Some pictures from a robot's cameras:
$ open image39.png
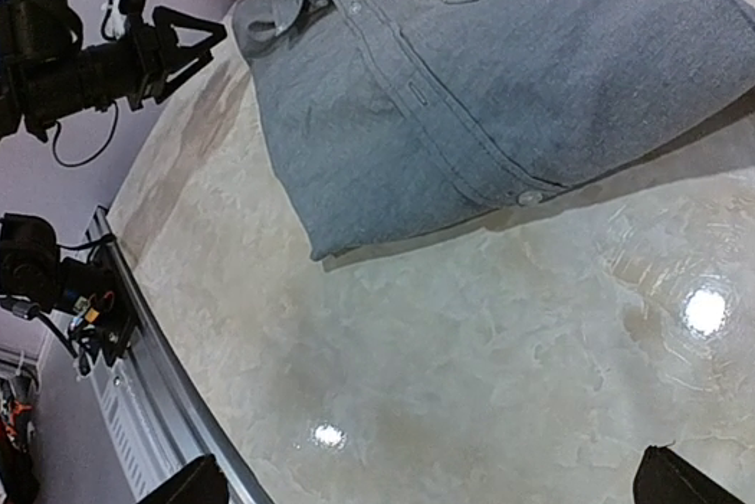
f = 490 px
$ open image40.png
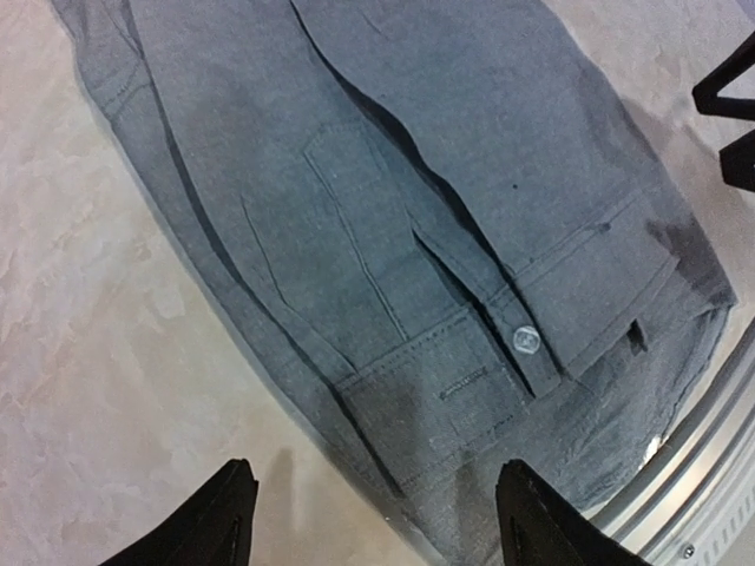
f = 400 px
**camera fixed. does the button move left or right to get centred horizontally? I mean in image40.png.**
Left

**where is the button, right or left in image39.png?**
Right

